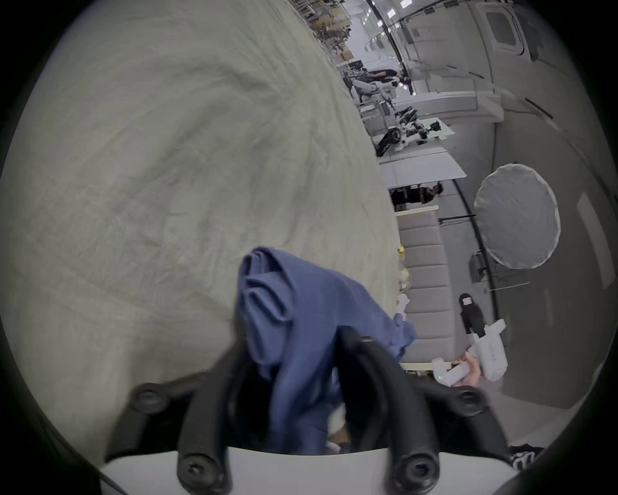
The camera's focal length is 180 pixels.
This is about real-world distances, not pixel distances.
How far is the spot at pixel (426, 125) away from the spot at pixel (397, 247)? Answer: About 2.441m
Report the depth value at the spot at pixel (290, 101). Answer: About 0.184m
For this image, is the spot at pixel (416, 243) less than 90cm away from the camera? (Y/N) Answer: N
